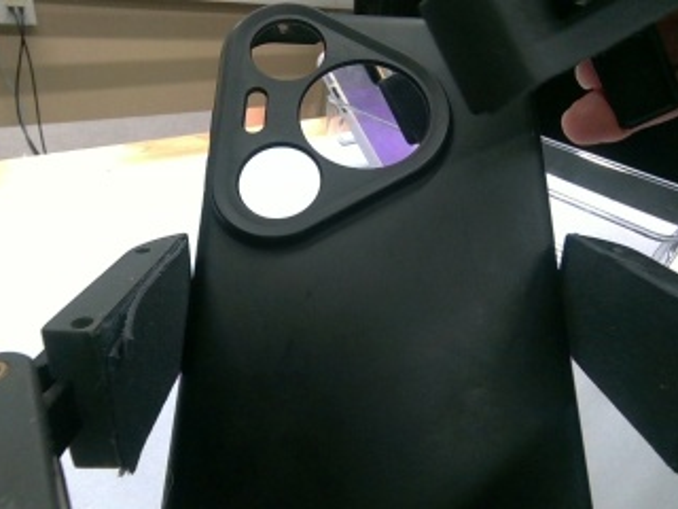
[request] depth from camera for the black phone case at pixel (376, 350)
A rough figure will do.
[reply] 0.08 m
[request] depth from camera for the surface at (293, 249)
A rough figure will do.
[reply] 0.09 m
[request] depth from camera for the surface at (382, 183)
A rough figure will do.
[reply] 0.09 m
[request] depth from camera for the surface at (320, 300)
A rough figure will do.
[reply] 0.09 m
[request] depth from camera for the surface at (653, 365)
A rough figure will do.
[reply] 0.07 m
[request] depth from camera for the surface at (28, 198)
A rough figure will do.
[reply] 0.32 m
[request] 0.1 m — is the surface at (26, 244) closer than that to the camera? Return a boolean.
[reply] False
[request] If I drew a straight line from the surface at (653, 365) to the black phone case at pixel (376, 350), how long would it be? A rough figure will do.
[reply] 0.04 m
